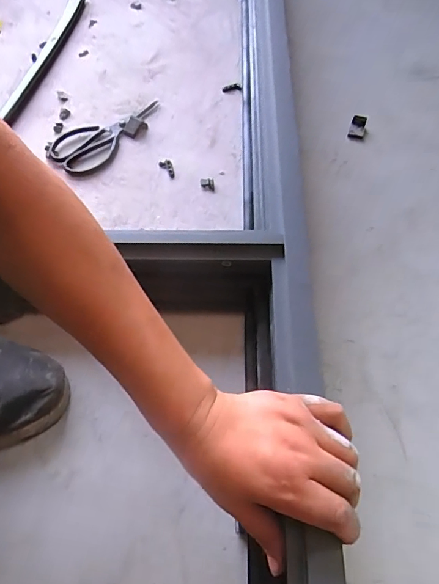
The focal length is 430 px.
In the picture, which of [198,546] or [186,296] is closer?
[198,546]

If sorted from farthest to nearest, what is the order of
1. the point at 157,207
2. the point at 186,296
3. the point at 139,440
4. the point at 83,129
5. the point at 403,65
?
1. the point at 403,65
2. the point at 83,129
3. the point at 157,207
4. the point at 186,296
5. the point at 139,440

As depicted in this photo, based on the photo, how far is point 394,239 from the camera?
0.513 m

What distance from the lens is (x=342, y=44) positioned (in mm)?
726

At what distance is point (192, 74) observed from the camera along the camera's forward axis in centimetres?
69.2

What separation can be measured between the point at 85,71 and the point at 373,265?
1.840ft

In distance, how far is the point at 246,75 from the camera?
665mm

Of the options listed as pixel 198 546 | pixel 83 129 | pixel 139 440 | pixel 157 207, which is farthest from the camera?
pixel 83 129

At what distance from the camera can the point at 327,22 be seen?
753mm

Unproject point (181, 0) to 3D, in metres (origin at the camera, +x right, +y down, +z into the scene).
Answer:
(-0.071, -0.548, 0.816)

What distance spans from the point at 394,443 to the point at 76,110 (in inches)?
24.15

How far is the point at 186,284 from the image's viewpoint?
44.5 cm

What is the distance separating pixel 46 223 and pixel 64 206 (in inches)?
0.69

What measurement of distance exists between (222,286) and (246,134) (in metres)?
0.268

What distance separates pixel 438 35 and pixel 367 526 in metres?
0.756

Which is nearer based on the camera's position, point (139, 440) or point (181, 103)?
point (139, 440)

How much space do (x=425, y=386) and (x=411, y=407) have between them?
0.086 ft

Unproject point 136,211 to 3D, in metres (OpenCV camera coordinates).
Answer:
(-0.105, -0.101, 0.539)

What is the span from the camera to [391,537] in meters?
0.353

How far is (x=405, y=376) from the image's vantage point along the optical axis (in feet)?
1.391

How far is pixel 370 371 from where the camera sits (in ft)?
1.404

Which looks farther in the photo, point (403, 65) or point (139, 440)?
point (403, 65)

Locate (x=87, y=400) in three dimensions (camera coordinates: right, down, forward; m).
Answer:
(-0.130, 0.107, 0.415)
